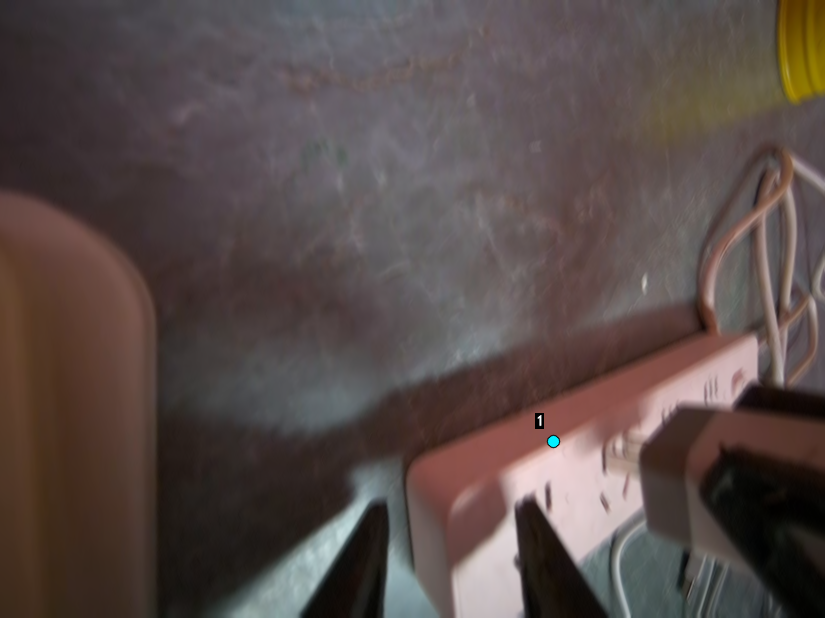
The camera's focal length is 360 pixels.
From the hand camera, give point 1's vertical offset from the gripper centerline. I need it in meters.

0.005 metres up.

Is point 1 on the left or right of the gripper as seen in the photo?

Right.

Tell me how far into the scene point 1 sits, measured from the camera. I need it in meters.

0.112 metres.

